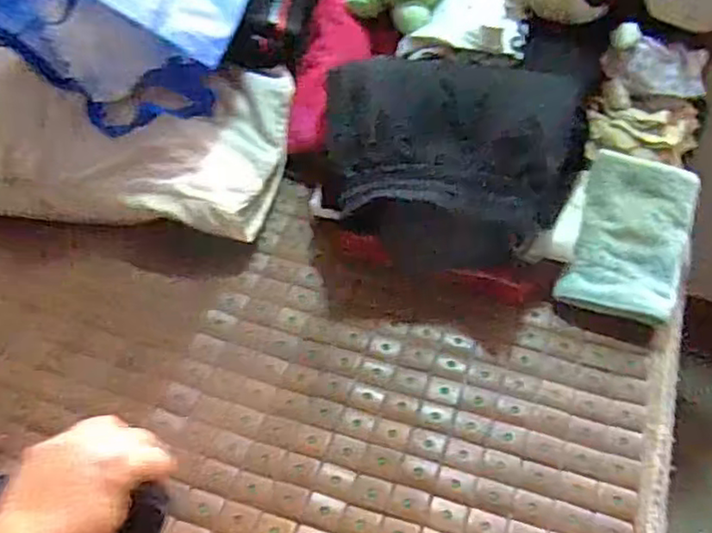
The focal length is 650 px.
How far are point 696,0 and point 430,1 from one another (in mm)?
309

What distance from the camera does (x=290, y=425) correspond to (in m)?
0.67

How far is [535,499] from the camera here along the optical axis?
0.60 metres

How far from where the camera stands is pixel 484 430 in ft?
2.11

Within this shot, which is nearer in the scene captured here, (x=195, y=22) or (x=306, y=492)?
(x=306, y=492)

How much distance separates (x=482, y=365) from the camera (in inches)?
27.38

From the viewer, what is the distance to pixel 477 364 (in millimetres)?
697

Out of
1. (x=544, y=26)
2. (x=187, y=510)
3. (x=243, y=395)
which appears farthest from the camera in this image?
(x=544, y=26)

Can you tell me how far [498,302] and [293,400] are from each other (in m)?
0.25

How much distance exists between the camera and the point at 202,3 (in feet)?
2.38

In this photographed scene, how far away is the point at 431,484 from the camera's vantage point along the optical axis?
62.1 cm

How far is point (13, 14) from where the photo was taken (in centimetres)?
79.2

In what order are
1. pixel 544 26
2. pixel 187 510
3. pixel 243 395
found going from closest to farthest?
1. pixel 187 510
2. pixel 243 395
3. pixel 544 26

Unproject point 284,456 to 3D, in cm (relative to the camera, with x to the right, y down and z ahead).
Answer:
(-7.1, 19.2, 64.8)

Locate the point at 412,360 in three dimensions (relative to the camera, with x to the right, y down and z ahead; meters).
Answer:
(0.063, 0.104, 0.706)

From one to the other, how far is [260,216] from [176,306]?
144 millimetres

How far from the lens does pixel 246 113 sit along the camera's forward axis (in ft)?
2.75

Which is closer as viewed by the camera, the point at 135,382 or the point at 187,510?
the point at 187,510

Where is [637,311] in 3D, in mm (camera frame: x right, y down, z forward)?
(312, 51, 698)

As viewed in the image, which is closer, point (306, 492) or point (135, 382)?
point (306, 492)

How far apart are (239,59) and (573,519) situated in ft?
2.13

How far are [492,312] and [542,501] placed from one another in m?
0.22

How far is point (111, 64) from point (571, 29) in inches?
20.60
